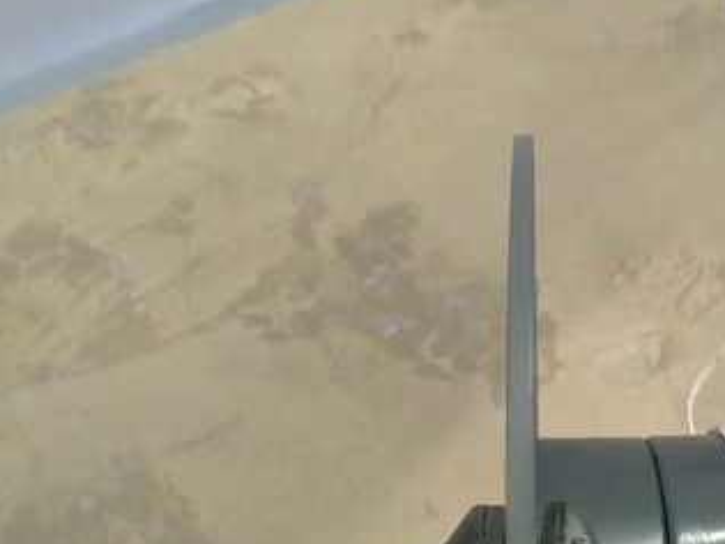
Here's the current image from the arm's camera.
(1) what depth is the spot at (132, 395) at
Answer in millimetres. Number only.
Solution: 503
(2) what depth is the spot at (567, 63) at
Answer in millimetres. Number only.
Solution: 687
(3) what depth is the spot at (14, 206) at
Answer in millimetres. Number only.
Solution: 571
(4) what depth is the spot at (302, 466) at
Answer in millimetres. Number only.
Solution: 483
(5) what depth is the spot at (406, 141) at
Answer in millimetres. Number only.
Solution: 626
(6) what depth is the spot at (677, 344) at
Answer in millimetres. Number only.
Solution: 541
